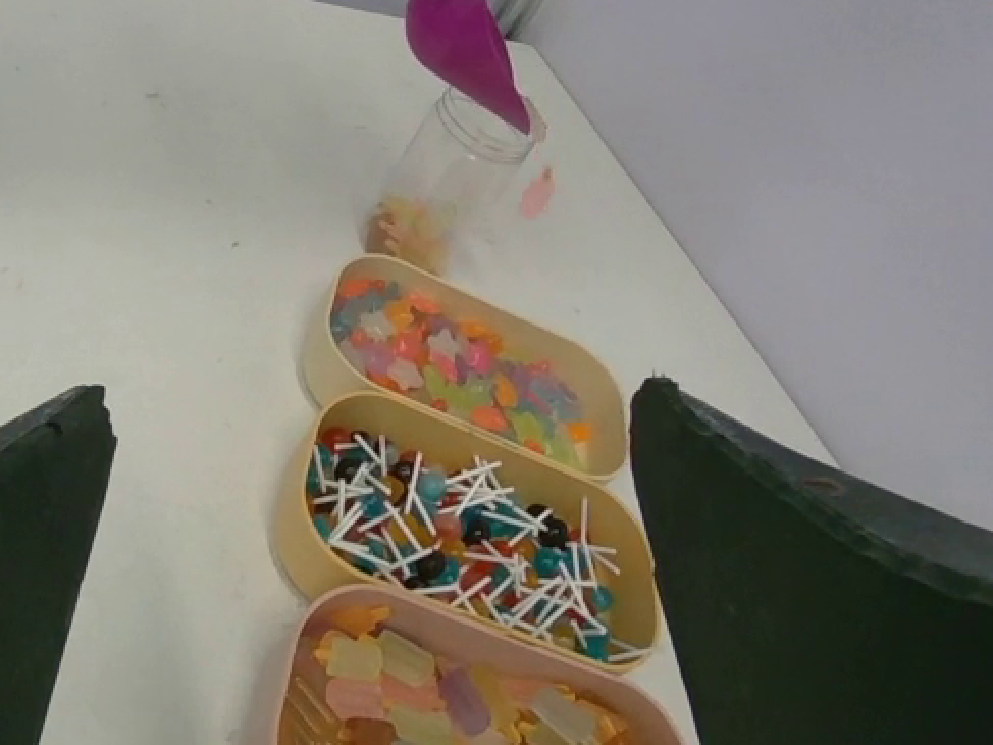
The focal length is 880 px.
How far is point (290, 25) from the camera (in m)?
0.73
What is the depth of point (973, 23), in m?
0.58
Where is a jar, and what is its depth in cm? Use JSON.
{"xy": [467, 150], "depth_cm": 50.3}
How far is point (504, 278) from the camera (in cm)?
62.2
